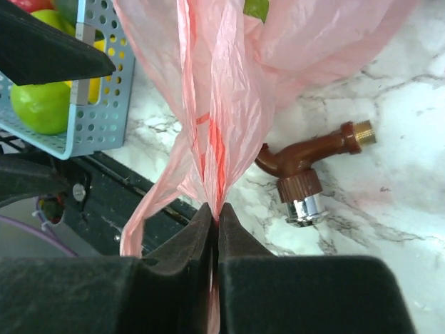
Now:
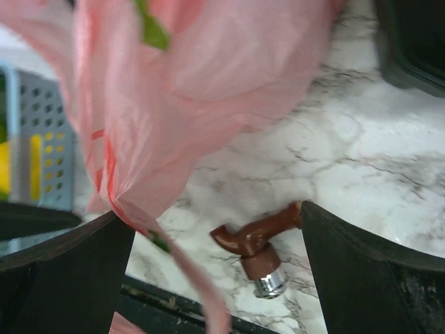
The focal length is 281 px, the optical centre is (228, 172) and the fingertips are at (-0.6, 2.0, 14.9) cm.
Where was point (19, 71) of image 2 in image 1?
out of view
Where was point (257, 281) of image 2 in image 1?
[289, 204]
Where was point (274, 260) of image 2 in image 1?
[313, 184]
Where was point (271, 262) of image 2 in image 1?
[310, 185]
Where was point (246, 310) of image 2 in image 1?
[275, 244]
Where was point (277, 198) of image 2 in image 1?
[331, 120]
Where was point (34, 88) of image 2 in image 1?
out of view
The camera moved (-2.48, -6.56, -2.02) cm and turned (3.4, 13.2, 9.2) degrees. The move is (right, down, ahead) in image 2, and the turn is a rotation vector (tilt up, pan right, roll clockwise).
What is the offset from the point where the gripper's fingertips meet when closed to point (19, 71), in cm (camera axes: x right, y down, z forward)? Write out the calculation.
Same point in image 1: out of view, so can't triangulate
Depth by eye ≈ 25.3 cm
Right of the camera ≈ -19.1 cm
Down from the camera ≈ -9.2 cm
From the fingertips = (right, down, depth) - fingertips = (-19.1, -9.2, 25.3) - (-0.6, 2.0, 14.9) = (-18.5, -11.2, 10.4) cm
Would closing now pinch that exact spot? no
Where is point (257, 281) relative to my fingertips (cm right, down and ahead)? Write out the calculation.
Same point in image 1: (289, 204)
Lens distortion: small
Without the rotation = (289, 204) rotated by (-3.4, -13.2, -9.2) degrees = (229, 215)
Parallax in y = 215 - 281 = -66 px
Pixels from centre = 215 - 172 = 43 px
Depth = (focal length * move down - pixels from centre * move ahead) / parallax = (281 * (-6.56) - 43 * (-2.02)) / (-66) = (-1843.36 - (-86.86)) / (-66) = -1756.5 / (-66) = 26.6 cm
Right of the camera = (x - centre x) * depth / focal length = (257 - 228) * 26.6 / 281 = 2.7 cm
Down from the camera = (y - centre y) * depth / focal length = (281 - 172) * 26.6 / 281 = 10.3 cm
From the fingertips = (right, down, depth) - fingertips = (2.7, 10.3, 26.6) - (-0.6, 2.0, 14.9) = (3.3, 8.3, 11.7) cm
Would closing now pinch that exact spot? no
